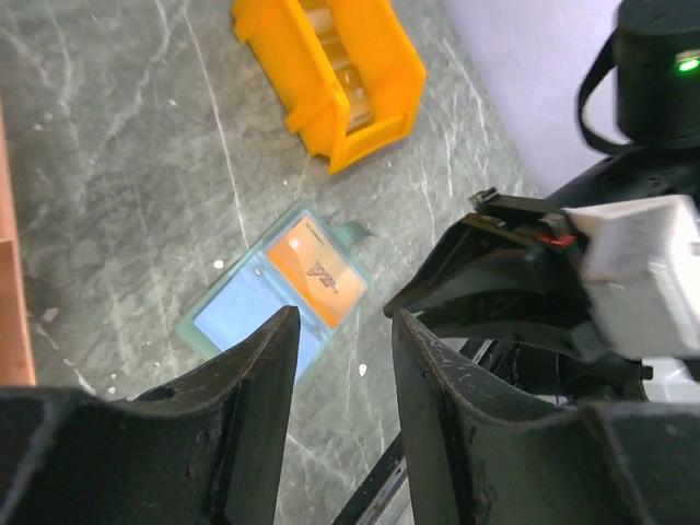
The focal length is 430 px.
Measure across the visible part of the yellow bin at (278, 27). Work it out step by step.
Actual size ~ 12.9 cm
Opposite edges: (277, 92), (399, 24)
Size in the image = sqrt((399 - 277)**2 + (92 - 24)**2) = 140 px
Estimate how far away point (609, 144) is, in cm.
22.6
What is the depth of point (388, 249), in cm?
43.8
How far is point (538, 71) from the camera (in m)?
0.594
